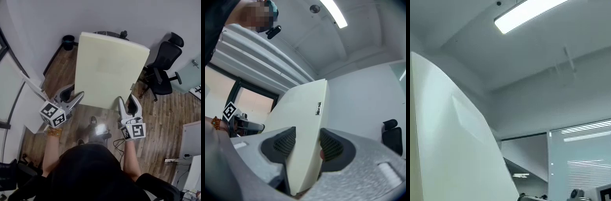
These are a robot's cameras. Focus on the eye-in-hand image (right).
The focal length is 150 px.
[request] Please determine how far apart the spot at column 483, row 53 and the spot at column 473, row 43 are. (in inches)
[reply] Around 11.2 in
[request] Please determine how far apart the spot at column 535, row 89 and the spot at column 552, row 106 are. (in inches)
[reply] Around 20.7 in
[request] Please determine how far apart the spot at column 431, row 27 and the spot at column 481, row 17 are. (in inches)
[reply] Around 32.6 in
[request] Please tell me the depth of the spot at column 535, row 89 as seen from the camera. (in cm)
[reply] Around 318.7 cm
